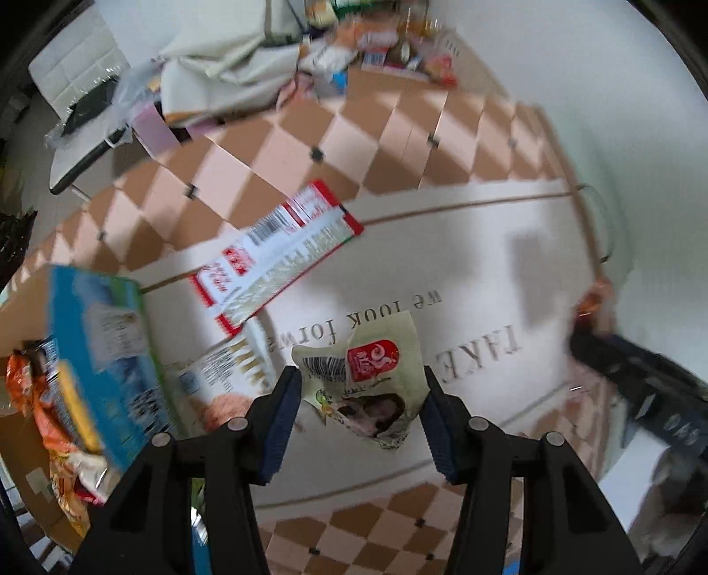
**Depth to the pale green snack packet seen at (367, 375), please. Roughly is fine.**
Roughly 99 mm.

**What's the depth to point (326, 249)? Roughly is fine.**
Roughly 213 mm.

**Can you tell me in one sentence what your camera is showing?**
Black gripper jaws are at a small pale green packet above a table surface with printed words and a brown patterned border, with other packets, a box of colourful packages and another dark gripper around it.

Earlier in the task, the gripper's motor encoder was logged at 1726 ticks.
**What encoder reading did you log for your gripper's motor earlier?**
The logged encoder reading was 1726 ticks.

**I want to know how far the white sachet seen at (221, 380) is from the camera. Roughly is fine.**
Roughly 193 mm.

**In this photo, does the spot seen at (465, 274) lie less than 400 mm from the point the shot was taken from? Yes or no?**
Yes.

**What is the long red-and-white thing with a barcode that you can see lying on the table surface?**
It is a sealed packet.

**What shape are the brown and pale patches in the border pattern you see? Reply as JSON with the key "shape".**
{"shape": "diamond"}

